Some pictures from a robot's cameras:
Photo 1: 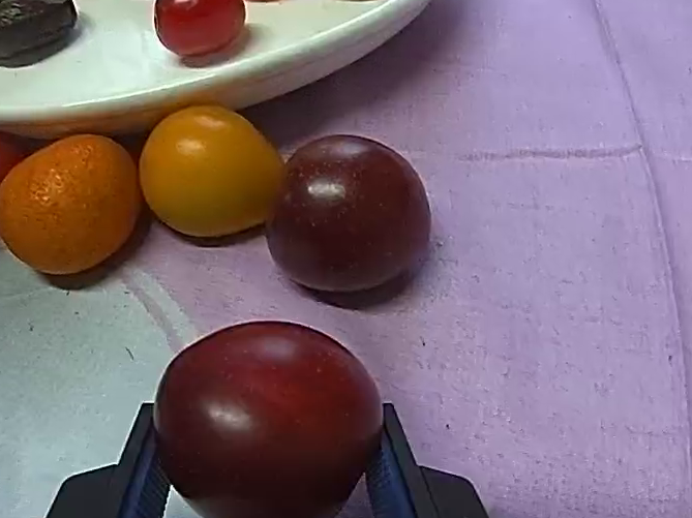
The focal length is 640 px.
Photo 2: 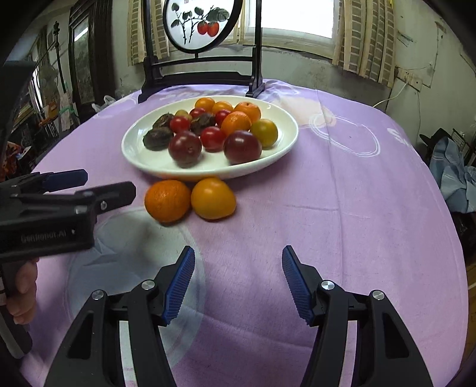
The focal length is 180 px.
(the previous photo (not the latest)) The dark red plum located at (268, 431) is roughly 3.9 centimetres across.
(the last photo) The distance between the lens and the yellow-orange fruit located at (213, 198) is 15.6 centimetres.
